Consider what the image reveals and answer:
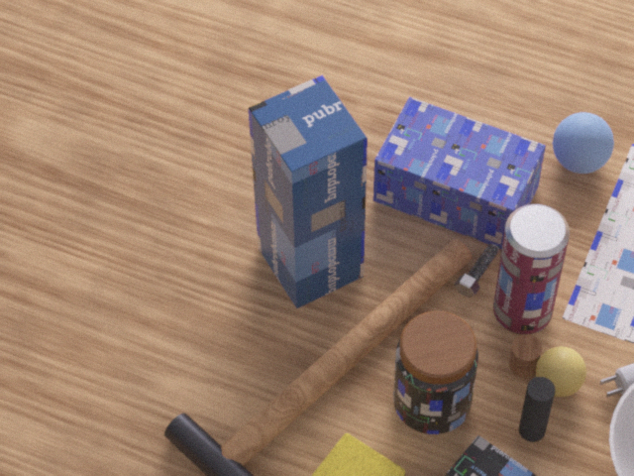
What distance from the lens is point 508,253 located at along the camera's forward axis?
4.470 feet

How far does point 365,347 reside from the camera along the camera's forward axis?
56.04 inches

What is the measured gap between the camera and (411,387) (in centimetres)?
133.9

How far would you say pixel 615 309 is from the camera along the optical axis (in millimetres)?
1465

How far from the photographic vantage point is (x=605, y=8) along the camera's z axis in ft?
5.448

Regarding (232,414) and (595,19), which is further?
(595,19)

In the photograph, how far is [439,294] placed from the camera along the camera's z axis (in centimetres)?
147.6

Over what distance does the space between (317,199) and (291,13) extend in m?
0.373

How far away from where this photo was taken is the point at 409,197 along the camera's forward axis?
1501 millimetres

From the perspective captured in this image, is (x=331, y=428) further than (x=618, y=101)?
No

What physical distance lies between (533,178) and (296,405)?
30.5cm

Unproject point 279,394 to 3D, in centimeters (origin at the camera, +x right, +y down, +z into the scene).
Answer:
(-3.2, 13.3, 140.0)

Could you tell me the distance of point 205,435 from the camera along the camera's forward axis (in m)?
1.374

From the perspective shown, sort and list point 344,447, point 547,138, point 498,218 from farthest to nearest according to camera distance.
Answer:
point 547,138 → point 498,218 → point 344,447

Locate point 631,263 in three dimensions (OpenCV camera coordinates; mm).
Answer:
(286, 23, 1492)

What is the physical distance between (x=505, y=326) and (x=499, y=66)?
11.87 inches

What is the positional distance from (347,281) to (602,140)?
270 millimetres
